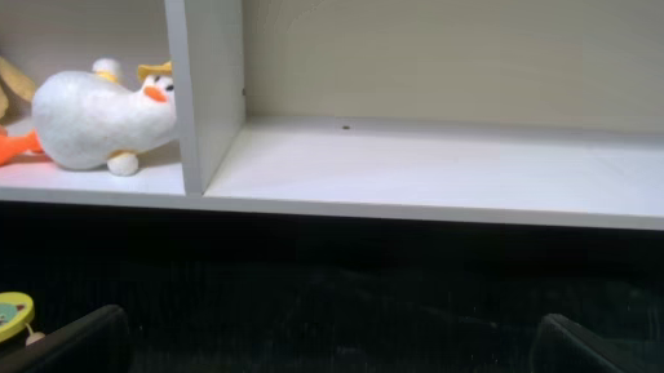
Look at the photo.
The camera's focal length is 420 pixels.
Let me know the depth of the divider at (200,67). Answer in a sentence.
The distance between the camera and the divider at (200,67) comes out to 29.8 centimetres.
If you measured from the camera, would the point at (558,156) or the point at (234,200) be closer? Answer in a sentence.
Comparing how far the point at (558,156) and the point at (234,200) are from the camera, the nearer is the point at (234,200).
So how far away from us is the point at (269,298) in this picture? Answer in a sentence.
Seen from the camera, the point at (269,298) lies at a depth of 34.9 centimetres.
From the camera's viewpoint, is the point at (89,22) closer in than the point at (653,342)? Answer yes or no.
No.
